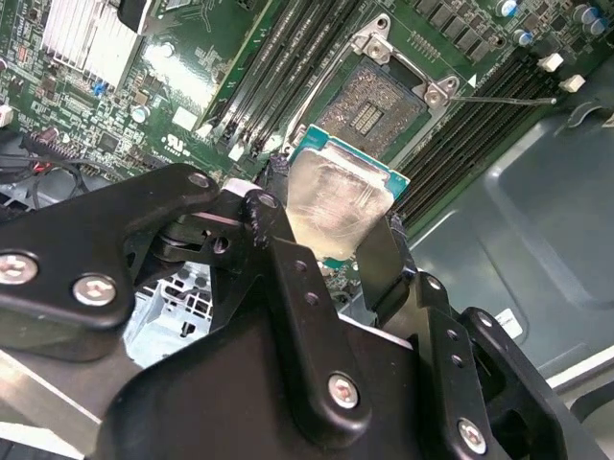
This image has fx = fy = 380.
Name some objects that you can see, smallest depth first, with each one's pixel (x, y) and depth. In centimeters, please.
- green motherboard: [218, 87], 20.1 cm
- blue capacitor: [598, 27], 20.2 cm
- blue capacitor: [521, 37], 20.5 cm
- silver heatsink: [87, 36], 21.0 cm
- metal CPU socket: [371, 108], 23.6 cm
- blue capacitor: [140, 113], 24.3 cm
- black RAM slot: [473, 133], 24.5 cm

